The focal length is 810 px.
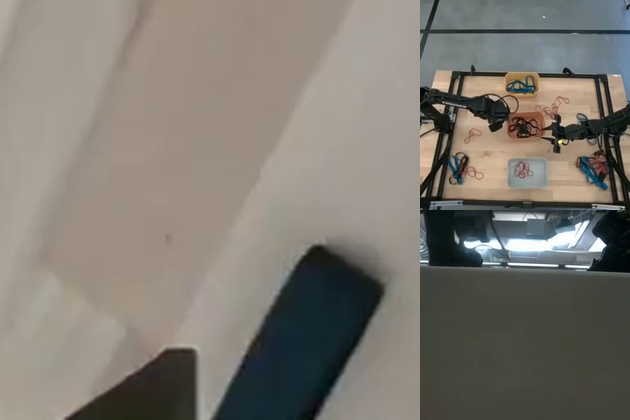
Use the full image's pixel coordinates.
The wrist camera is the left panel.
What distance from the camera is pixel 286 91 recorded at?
197 mm

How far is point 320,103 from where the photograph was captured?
194 millimetres

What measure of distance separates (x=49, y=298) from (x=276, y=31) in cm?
9.8

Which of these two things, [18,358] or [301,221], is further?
[18,358]

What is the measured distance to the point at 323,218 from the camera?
0.197m

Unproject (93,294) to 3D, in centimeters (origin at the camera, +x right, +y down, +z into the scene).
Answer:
(-3.2, 2.3, 22.4)

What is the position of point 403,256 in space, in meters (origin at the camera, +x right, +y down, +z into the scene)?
(0.046, 0.011, 0.191)

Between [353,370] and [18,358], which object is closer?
[353,370]

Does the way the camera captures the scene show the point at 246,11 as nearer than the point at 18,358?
Yes

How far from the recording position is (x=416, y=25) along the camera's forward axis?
18.4cm

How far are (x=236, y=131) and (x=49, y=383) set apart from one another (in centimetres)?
9.3

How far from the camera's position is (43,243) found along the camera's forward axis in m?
0.228

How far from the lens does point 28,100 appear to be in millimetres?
225

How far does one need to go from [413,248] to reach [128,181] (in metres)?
0.076

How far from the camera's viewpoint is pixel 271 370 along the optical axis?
0.195 metres

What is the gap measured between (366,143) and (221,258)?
47 mm

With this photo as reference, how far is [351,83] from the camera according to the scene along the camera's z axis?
0.191m
